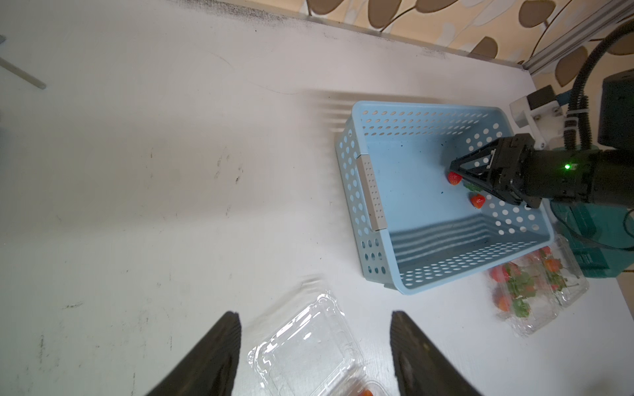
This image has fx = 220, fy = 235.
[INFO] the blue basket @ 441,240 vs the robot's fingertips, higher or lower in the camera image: higher
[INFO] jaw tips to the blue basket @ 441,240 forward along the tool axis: 22.3 cm
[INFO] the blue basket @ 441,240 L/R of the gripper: right
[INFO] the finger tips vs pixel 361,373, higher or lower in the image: higher
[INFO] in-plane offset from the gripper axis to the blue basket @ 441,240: 20.0 cm to the right and 12.9 cm down
